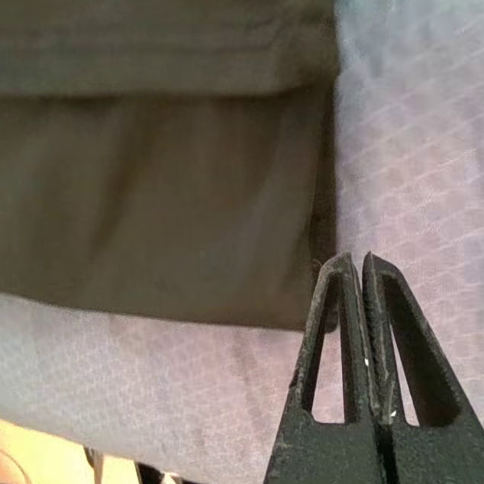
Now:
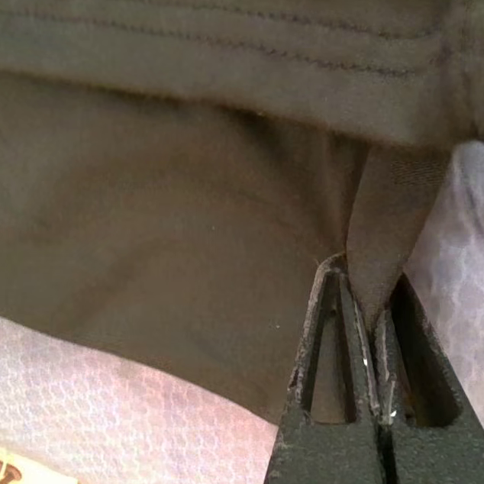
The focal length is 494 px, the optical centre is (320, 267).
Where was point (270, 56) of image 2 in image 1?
[181, 66]
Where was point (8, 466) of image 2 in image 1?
out of view
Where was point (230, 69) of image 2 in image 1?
[155, 78]
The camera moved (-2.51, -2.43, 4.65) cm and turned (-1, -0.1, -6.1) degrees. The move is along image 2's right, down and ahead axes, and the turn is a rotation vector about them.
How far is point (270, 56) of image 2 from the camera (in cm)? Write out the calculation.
In image 1: (181, 66)
Lens distortion: small
Without the rotation = (181, 66) rotated by (1, 0.1, 6.1) degrees = (204, 42)
Disparity in x = 204 - 270 = -66 px
Pixels from centre = 204 - 320 = -116 px
Depth = (focal length · move right - pixels from centre · move ahead) / disparity = (494 · (-2.51) - (-116) · 4.65) / (-66) = (-1239.94 - (-539.4)) / (-66) = -700.54 / (-66) = 10.6 cm
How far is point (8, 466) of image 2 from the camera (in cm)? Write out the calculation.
In image 1: out of view, so can't triangulate
Depth ≈ 133.7 cm
